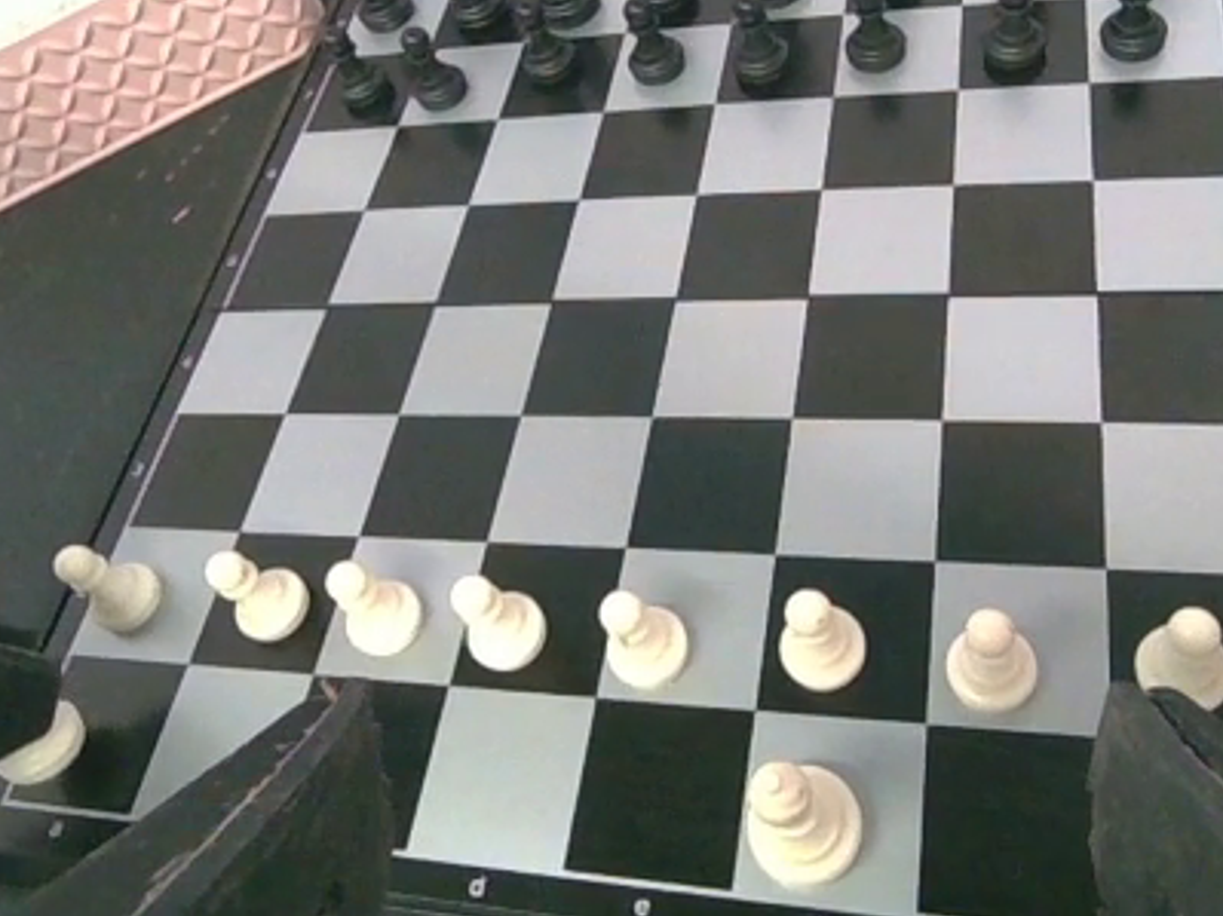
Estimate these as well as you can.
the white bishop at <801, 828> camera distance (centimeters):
19.6
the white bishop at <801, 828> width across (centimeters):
2.0
